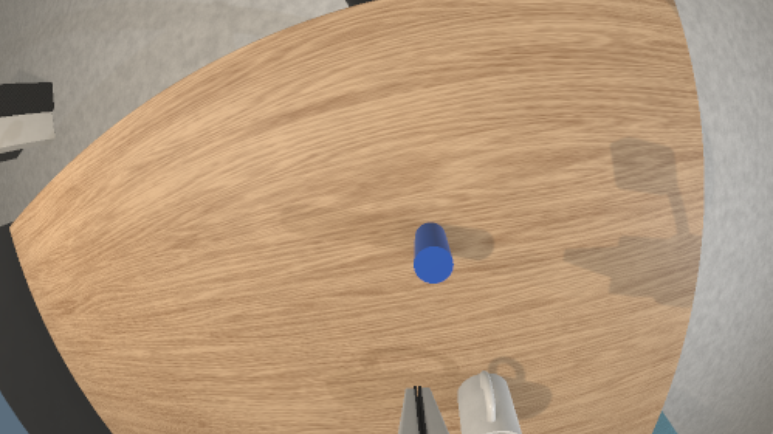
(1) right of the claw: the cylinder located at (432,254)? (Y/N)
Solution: Y.
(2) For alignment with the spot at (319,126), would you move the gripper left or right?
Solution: Left!
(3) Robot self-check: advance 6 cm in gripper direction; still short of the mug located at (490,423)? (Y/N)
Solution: Y.
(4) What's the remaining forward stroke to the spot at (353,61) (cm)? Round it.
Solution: Roughly 23 cm ahead of the tips.
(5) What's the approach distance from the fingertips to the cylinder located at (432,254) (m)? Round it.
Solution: Roughly 0.15 m.
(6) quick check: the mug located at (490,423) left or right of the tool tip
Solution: Should be right.
